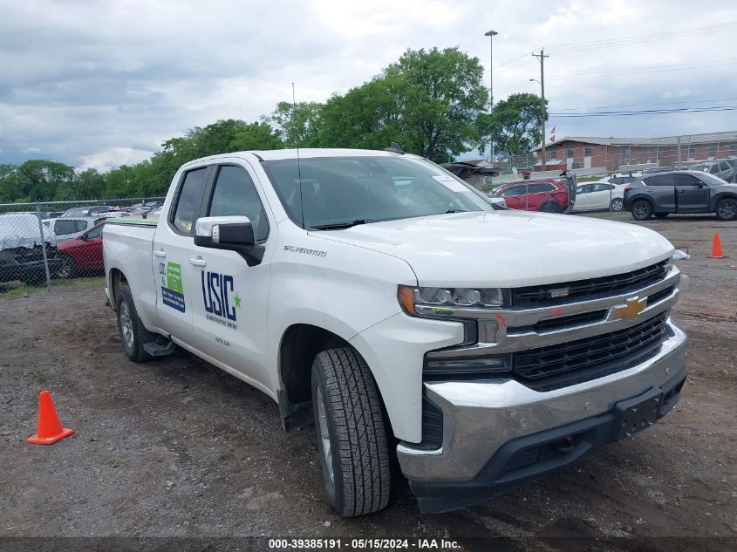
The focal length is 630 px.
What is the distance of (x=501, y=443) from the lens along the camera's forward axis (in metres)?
2.50

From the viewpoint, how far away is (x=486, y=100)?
49250mm

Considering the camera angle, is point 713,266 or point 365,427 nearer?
point 365,427

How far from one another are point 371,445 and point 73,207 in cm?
1817

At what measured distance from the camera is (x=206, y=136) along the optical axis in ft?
207

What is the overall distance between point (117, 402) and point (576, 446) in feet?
13.2

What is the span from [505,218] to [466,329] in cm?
132

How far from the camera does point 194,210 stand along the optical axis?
474 centimetres

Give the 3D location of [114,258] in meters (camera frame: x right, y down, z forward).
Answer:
(-2.51, -0.17, 6.23)

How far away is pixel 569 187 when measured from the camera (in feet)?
72.2

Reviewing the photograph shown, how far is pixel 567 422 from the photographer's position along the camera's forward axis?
262cm

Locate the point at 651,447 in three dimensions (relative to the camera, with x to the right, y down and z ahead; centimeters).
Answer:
(175, 106, 388)

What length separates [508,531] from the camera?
10.1 ft

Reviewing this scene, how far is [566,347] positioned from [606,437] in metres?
0.44

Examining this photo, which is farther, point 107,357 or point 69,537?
point 107,357

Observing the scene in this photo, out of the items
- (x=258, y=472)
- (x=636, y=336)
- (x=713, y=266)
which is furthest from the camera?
(x=713, y=266)

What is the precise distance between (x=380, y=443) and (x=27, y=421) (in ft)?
11.5

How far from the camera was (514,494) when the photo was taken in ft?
11.3

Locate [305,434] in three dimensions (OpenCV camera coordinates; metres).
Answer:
(-0.44, 1.11, 4.39)

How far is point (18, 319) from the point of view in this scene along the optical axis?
968cm

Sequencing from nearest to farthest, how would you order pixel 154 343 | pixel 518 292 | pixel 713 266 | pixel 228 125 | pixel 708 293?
pixel 518 292, pixel 154 343, pixel 708 293, pixel 713 266, pixel 228 125

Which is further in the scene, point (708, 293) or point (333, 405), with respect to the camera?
point (708, 293)

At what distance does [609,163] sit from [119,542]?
6813cm
